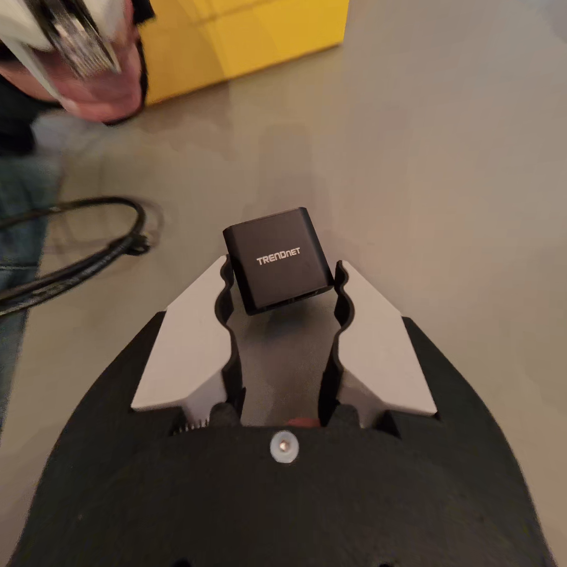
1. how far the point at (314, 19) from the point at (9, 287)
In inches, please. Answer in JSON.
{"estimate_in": 16.2}
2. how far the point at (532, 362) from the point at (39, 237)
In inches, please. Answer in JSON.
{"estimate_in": 18.0}
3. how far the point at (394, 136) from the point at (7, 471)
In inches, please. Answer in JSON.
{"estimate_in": 14.9}
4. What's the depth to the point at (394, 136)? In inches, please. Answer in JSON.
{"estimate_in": 8.4}
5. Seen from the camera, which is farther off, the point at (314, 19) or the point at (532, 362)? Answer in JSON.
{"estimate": "point at (314, 19)"}
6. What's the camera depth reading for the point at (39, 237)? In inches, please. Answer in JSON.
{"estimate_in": 10.8}
